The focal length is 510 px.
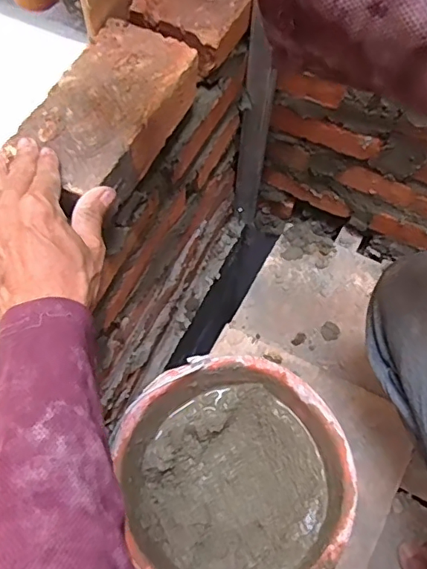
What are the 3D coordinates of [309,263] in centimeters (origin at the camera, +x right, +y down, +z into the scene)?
(15.1, -3.3, 79.1)

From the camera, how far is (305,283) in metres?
0.774

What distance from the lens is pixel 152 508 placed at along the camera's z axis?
0.534 m

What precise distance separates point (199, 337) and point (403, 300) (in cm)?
55.4

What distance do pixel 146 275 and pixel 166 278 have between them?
0.071 metres

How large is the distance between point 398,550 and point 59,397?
0.521 meters

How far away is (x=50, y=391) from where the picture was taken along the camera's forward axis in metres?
0.289

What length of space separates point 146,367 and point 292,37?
1.716 ft

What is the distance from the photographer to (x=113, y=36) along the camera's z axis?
1.546 feet

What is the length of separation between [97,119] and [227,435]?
1.238 feet

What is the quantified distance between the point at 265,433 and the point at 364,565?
21.5 cm

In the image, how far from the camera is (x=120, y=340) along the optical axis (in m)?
0.590

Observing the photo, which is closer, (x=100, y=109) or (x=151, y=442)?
(x=100, y=109)

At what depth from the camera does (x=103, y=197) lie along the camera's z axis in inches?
15.46

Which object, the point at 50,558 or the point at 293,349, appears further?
the point at 293,349

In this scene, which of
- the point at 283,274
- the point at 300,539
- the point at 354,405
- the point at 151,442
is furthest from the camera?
the point at 283,274

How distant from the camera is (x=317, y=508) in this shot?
1.720 feet

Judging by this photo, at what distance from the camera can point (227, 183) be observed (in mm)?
767

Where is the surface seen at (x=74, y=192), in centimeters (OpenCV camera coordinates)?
(-10.8, -7.1, 39.7)

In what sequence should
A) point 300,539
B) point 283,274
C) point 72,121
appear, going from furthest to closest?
point 283,274 > point 300,539 > point 72,121

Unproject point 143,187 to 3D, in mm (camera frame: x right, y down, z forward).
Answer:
(-66, -92, 482)

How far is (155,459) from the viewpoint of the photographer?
560 millimetres

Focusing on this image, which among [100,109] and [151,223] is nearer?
[100,109]
